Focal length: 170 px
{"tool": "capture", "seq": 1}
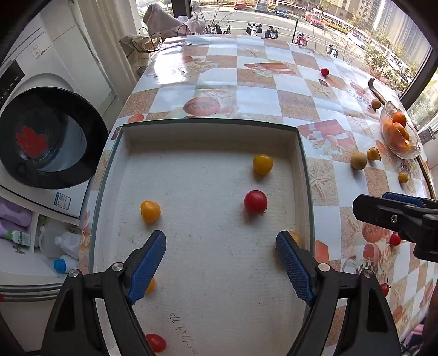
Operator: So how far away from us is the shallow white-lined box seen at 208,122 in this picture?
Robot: roughly 17.3 cm
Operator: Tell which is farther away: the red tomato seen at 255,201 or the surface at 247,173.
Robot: the surface at 247,173
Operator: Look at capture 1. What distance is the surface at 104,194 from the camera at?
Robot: roughly 15.0 cm
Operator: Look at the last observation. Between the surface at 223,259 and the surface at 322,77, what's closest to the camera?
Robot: the surface at 223,259
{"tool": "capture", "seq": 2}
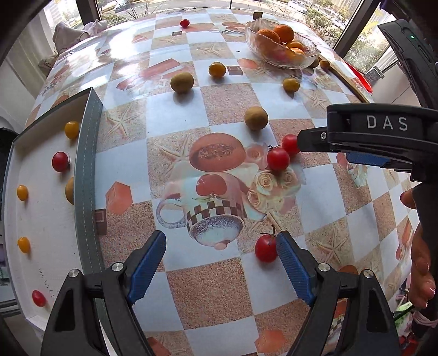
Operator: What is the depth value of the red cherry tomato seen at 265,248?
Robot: roughly 12.3 cm
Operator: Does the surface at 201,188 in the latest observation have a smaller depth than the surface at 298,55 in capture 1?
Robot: yes
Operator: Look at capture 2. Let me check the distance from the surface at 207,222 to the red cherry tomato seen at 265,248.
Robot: roughly 5.3 cm
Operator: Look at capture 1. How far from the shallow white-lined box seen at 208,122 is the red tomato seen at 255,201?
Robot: roughly 9.7 cm
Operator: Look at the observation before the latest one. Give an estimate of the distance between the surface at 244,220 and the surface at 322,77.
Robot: roughly 35.1 cm
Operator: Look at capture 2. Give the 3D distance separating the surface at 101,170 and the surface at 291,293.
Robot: roughly 22.4 cm
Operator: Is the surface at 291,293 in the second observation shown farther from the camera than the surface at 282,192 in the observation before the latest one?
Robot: no
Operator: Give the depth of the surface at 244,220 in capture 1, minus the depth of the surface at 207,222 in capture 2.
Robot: 2.4 cm
